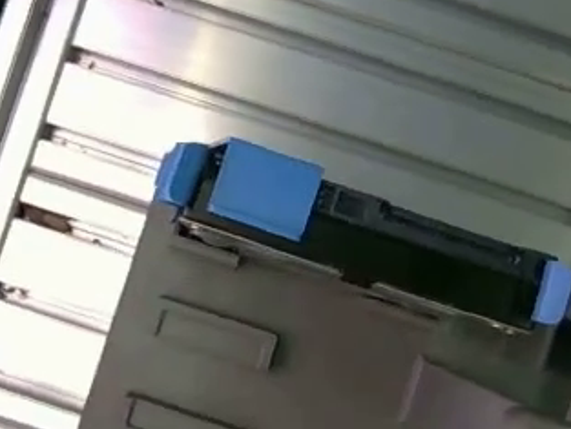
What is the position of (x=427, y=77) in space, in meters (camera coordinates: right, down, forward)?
(0.069, -0.067, 0.362)

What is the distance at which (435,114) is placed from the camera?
0.360 metres

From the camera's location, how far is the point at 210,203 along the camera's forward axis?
0.622 ft

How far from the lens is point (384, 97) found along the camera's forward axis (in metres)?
0.359

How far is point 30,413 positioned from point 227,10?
217mm

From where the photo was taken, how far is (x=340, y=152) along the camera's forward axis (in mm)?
356

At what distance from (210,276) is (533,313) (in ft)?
0.576

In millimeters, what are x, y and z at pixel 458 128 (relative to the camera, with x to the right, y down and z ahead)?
(84, -41, 360)

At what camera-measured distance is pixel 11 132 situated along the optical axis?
1.129 feet

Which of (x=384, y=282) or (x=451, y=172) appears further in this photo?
(x=451, y=172)

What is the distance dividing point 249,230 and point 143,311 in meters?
0.159

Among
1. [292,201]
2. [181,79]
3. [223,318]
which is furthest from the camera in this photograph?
[181,79]

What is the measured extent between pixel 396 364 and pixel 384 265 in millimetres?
158

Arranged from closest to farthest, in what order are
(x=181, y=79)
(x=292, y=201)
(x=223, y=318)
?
(x=292, y=201) < (x=223, y=318) < (x=181, y=79)

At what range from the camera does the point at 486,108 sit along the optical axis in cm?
36.4

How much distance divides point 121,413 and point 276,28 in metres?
0.198

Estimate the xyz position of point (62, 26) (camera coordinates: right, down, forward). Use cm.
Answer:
(-10.8, -9.2, 34.9)

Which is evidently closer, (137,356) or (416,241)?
(416,241)

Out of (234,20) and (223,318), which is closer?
(223,318)

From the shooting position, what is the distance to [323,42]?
14.17 inches

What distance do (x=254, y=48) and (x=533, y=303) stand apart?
0.207 m

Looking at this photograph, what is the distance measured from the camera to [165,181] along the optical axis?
0.620 feet

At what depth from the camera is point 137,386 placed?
0.332 metres
